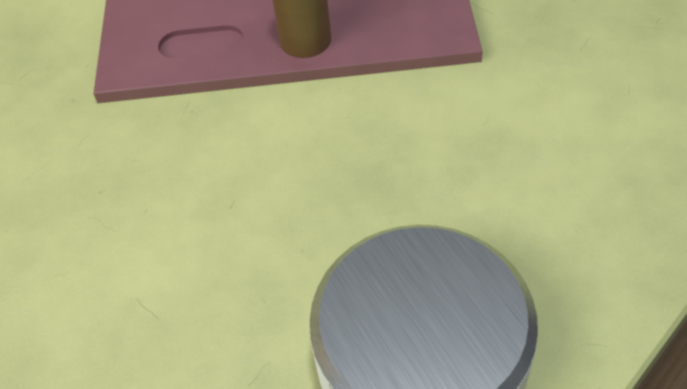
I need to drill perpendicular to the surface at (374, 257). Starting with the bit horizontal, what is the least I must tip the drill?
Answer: roughly 90°
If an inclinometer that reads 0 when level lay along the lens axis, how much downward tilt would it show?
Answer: roughly 53°
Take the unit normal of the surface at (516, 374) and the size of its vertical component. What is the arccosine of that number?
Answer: roughly 45°
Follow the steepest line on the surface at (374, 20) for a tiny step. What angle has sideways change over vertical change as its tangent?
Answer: roughly 90°
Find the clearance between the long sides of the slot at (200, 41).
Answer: roughly 0.8 in
